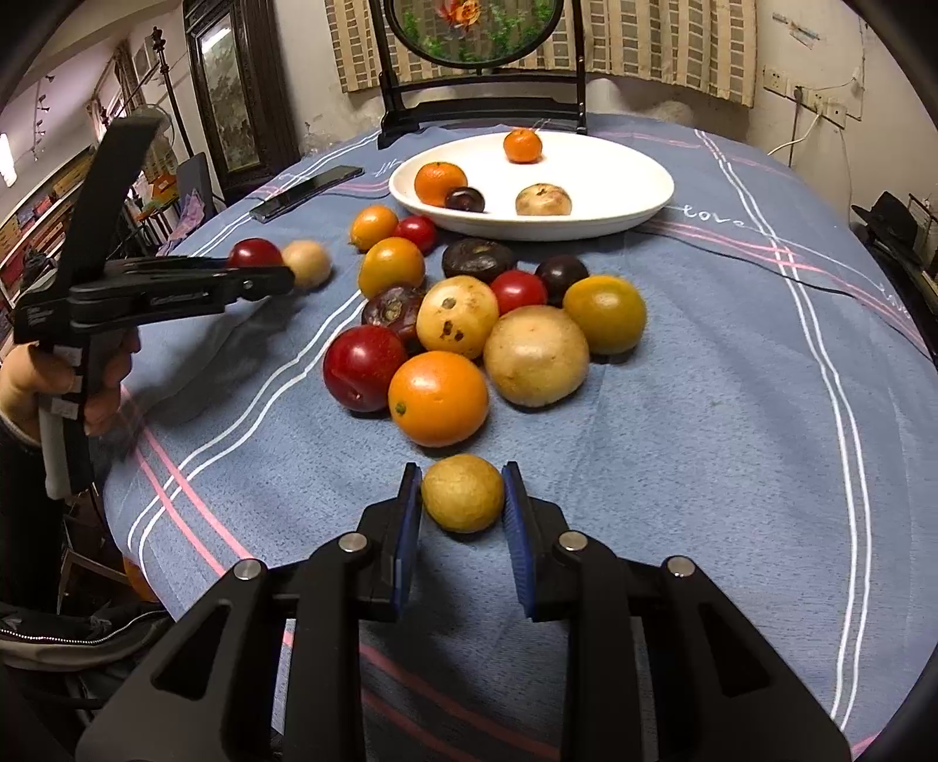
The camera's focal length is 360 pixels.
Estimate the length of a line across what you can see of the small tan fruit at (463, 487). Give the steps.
True size: about 2.6 cm
Edges: (463, 454), (463, 534)
Size in the image = 534 - 454 = 80 px
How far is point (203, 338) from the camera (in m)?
0.224
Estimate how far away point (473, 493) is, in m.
0.104
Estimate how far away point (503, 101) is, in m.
0.471
